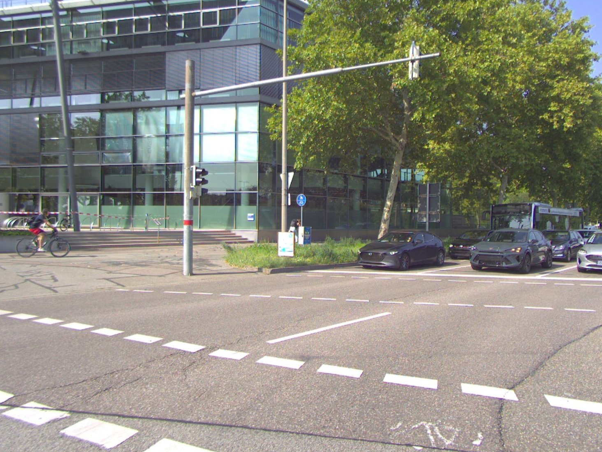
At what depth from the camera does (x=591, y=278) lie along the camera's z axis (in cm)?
1209

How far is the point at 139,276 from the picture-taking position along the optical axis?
36.5 ft

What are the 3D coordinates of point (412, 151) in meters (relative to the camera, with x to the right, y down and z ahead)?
(7.00, -4.54, 25.86)

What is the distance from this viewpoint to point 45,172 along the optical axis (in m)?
36.8

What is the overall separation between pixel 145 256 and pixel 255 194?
41.2 feet

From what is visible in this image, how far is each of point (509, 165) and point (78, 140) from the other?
119ft

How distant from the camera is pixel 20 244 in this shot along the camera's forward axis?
1494 centimetres

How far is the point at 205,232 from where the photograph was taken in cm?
2554

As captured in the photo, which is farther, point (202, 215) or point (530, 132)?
point (202, 215)

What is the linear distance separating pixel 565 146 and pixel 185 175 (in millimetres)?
31296

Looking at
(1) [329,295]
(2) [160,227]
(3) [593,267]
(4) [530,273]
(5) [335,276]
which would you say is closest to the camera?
(1) [329,295]

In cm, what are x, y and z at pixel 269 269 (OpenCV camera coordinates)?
(-106, 138, 1345)

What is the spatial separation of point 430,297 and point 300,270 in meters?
5.43

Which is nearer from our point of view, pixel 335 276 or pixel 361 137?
pixel 335 276

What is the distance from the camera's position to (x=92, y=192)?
29216 mm

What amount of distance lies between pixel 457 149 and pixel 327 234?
12010 mm

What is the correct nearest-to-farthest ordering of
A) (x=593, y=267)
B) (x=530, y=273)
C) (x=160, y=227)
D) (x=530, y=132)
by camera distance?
1. (x=530, y=273)
2. (x=593, y=267)
3. (x=160, y=227)
4. (x=530, y=132)

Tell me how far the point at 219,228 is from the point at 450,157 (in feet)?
54.0

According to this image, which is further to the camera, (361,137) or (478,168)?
(478,168)

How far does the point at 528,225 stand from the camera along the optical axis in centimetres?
2378

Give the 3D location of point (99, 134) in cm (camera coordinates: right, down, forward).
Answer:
(-1478, -647, 2921)

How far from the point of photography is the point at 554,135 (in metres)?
28.7

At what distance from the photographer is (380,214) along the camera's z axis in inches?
848
